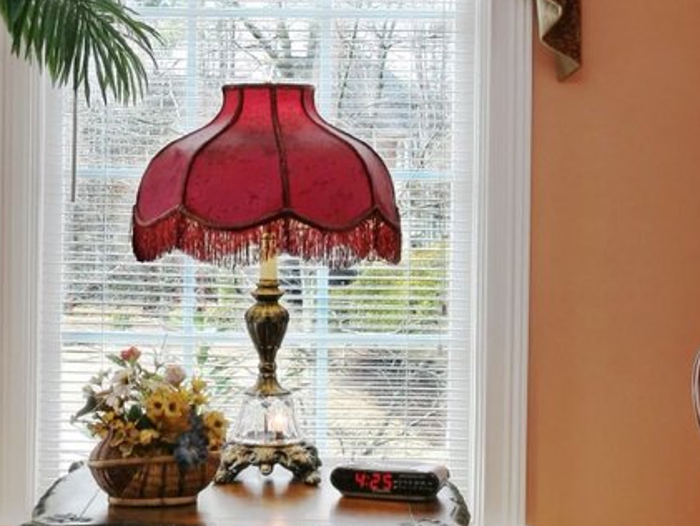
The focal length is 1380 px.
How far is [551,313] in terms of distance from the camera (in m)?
3.13

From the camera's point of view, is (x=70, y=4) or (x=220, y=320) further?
(x=220, y=320)

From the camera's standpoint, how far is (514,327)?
3107 mm

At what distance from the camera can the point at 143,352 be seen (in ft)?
10.4

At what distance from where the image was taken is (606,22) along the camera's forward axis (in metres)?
3.15

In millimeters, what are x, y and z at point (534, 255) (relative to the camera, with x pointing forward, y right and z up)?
(3128, 410, 16)

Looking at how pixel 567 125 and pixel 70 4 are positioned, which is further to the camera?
pixel 567 125

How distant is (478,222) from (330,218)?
0.82 meters

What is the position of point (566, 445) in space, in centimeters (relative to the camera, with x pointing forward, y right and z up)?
(313, 48, -41)

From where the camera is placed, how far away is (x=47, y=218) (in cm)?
309

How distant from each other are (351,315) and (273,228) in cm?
77

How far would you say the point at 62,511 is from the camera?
2.13m

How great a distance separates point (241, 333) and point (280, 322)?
0.62 m

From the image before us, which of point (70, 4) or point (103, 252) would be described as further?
point (103, 252)

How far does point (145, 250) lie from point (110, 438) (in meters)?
0.41

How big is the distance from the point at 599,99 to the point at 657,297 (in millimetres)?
460

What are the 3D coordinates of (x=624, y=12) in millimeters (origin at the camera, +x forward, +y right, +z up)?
(3152, 605, 554)

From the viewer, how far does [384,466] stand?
2.39m

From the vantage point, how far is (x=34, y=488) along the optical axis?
3056 mm

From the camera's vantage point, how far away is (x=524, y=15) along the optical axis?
3.12 m

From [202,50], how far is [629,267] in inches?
42.5
